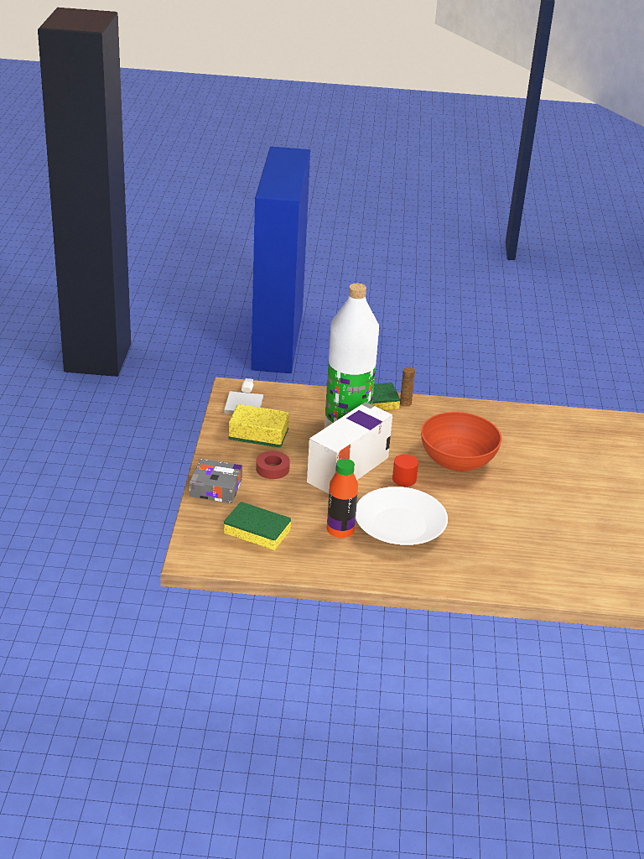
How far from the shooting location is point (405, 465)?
2.25 m

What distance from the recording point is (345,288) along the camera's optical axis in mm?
4668

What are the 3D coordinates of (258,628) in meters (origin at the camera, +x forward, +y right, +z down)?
(3.149, -0.159, 0.501)

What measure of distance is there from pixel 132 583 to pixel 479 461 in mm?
1313

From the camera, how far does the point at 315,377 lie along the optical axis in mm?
4142

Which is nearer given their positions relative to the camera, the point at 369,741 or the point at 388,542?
the point at 388,542

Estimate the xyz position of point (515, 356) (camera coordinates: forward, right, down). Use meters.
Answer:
(4.326, 0.668, -0.254)

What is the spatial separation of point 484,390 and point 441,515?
2008 mm

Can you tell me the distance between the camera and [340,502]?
2.10 meters

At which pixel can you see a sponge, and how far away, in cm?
(257, 525), 211.1 cm

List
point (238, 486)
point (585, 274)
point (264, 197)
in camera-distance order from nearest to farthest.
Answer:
1. point (238, 486)
2. point (264, 197)
3. point (585, 274)

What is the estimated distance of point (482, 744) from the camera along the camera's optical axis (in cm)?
287.3

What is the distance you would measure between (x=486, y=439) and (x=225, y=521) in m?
0.55

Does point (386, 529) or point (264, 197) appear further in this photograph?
point (264, 197)

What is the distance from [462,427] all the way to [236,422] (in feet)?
1.41

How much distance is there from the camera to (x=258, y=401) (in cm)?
245.9

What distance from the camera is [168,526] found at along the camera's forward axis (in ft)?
11.37

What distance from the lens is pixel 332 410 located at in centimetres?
234.2
